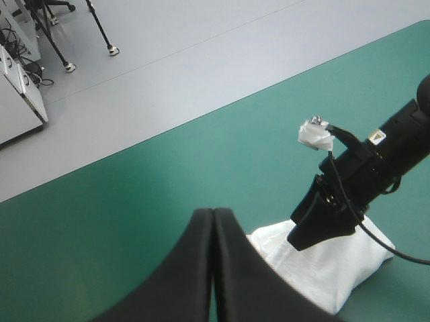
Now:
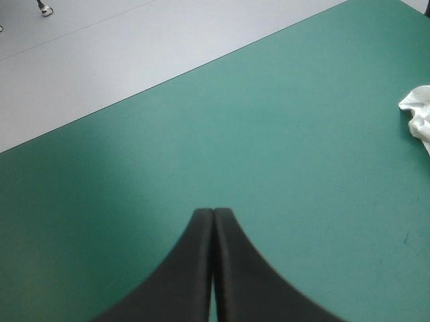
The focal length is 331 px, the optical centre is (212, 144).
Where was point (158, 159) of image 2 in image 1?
[214, 178]
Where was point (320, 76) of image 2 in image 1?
[373, 100]
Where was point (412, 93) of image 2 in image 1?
out of view
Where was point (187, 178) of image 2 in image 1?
[241, 195]
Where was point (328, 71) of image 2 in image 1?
[382, 96]
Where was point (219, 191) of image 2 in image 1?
[272, 208]
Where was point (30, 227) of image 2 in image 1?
[101, 234]
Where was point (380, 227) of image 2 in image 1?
out of view
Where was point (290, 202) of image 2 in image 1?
hidden
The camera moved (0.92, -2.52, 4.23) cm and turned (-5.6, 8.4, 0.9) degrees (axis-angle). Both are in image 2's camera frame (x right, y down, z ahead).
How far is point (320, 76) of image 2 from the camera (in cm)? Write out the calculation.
In image 1: (373, 100)
Lens distortion: small
Without the rotation = (373, 100) rotated by (5.6, -8.4, -0.9) degrees = (318, 68)
Disparity in y = 68 - 76 = -8 px, too small to triangulate
Depth ≈ 69.2 cm
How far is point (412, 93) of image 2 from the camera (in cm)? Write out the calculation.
In image 1: out of view, so can't triangulate
Depth ≈ 62.6 cm
